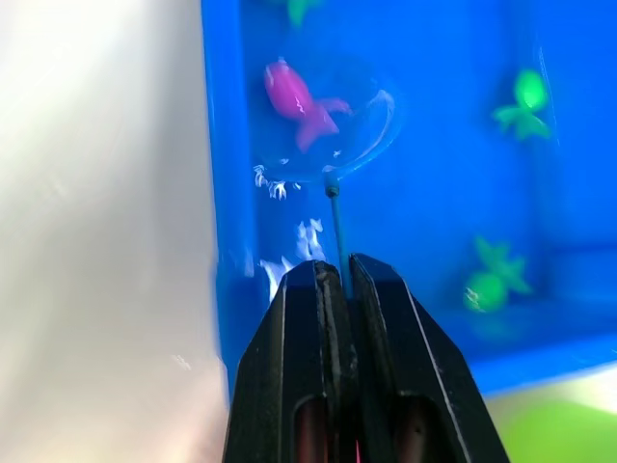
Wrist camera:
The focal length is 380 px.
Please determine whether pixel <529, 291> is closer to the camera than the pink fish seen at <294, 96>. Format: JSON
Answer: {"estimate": false}
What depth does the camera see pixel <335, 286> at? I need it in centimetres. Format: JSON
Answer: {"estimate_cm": 7.7}
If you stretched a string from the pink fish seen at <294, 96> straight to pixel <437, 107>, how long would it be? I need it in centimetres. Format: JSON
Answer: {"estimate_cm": 8.0}
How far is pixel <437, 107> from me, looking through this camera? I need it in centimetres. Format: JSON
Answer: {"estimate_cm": 18.7}
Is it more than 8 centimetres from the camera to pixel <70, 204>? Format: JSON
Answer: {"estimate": true}
